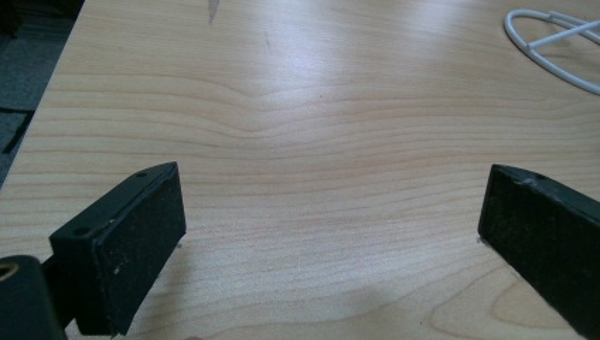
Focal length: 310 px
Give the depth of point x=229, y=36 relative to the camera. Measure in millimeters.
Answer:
188
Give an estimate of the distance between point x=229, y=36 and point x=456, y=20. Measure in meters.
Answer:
0.214
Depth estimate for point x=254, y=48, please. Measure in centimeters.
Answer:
18.5
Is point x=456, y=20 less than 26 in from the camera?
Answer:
Yep
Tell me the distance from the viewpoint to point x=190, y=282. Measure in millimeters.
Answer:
101
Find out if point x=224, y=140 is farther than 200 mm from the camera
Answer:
Nope
